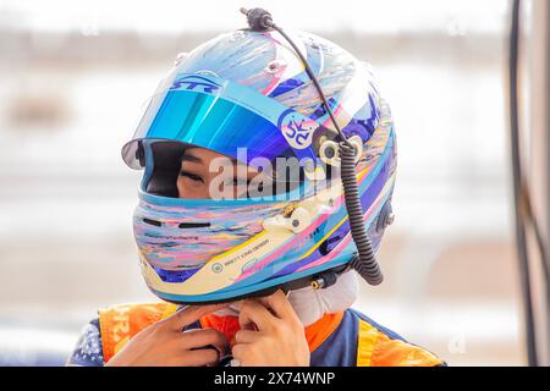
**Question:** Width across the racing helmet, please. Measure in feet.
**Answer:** 0.9 feet

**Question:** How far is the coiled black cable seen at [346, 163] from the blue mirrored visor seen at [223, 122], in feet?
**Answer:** 0.5 feet

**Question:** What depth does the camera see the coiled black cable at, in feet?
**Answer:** 4.7 feet

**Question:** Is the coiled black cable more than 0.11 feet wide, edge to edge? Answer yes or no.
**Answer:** No

